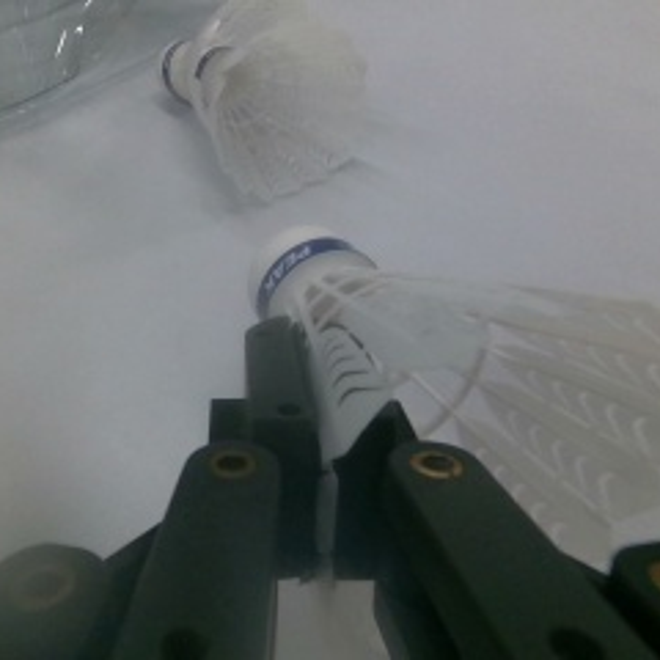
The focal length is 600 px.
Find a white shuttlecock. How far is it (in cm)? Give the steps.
Pixel: (268, 75)
Edge pixels: (213, 134), (348, 39)
Apparent size = sqrt((348 - 213)^2 + (134 - 39)^2) = 165 px
Real size ≈ 5.9 cm
Depth = focal length * real size / apparent size = 600 * 5.9 / 165 = 21.5 cm
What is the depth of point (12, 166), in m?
0.267
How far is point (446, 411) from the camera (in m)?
0.113
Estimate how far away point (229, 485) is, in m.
0.065
